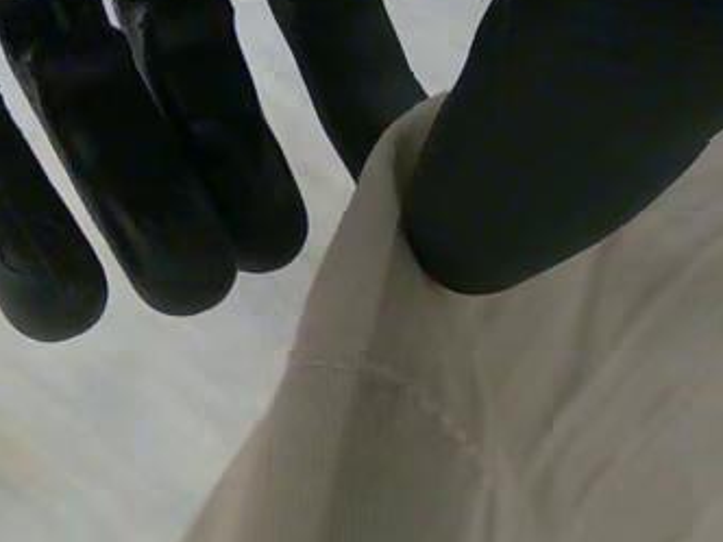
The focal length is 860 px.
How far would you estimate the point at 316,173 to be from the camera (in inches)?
28.23

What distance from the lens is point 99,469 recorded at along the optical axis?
61.8 cm

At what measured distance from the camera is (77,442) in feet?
2.032

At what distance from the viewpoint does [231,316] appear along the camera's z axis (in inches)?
26.36

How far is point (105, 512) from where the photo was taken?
24.06 inches

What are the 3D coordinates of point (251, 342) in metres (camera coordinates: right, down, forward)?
(-0.087, 0.057, 0.668)

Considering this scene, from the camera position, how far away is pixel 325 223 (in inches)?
27.82

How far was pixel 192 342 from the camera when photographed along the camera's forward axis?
65.8 centimetres

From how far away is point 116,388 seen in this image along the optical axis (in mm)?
636

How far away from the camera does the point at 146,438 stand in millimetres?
631

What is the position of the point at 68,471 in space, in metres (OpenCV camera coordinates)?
(-0.218, 0.150, 0.613)
